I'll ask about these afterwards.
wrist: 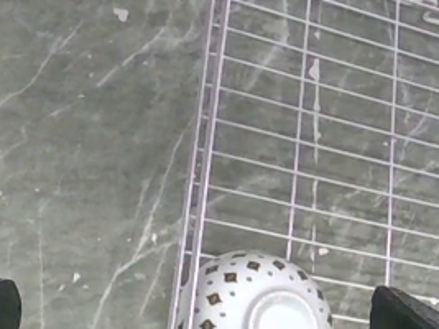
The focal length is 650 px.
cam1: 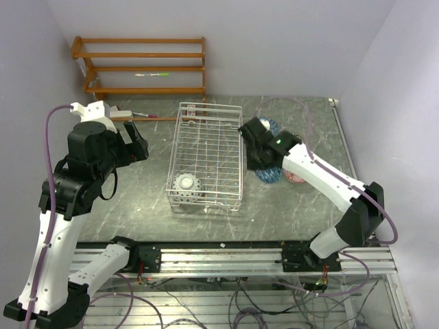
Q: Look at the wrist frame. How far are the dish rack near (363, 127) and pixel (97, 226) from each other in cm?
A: Around 25.7 centimeters, point to point.
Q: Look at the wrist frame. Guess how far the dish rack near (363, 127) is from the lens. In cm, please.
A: 58.7 centimeters.
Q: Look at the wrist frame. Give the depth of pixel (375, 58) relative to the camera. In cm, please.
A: I'd estimate 61.3 centimeters.
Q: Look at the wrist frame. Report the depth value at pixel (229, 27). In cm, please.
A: I'd estimate 57.0 centimeters.
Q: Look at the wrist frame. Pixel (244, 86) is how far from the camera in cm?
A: Around 56.1 centimeters.
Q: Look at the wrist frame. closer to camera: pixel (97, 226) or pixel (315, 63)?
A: I'd say pixel (97, 226).
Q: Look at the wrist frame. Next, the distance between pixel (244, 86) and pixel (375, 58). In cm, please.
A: ~13.9 centimeters
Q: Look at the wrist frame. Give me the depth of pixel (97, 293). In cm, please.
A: I'd estimate 47.1 centimeters.
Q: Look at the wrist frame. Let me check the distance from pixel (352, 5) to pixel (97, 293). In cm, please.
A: Just about 35.8 centimeters.
